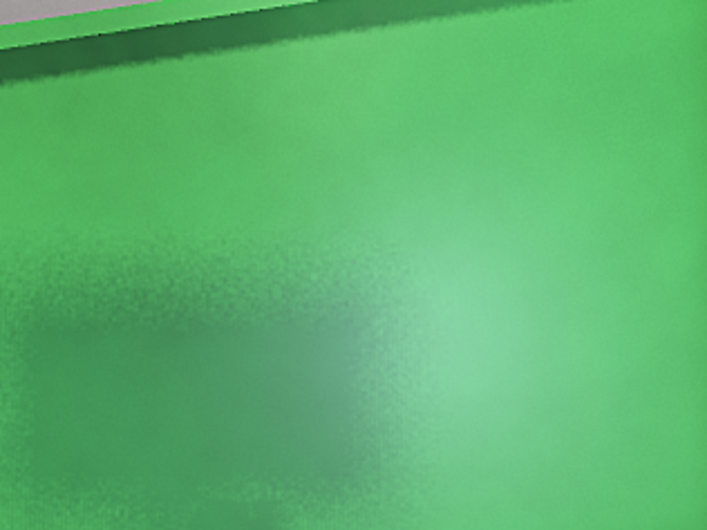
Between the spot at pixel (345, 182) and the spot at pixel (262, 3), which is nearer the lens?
The spot at pixel (262, 3).

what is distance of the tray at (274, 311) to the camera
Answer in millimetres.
Roughly 297 mm.

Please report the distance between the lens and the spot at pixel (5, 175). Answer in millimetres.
Roughly 279 mm.

